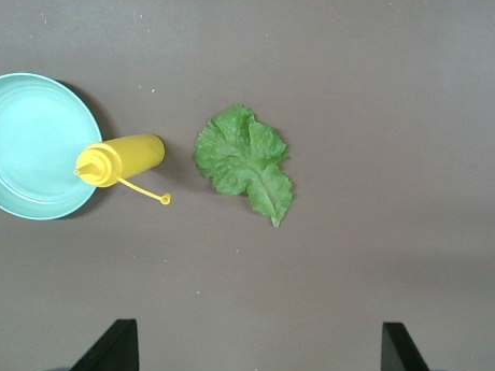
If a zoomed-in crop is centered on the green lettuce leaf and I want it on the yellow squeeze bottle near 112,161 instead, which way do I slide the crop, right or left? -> Left.
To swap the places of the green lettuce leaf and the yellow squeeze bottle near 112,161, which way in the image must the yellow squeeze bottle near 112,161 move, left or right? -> Right.
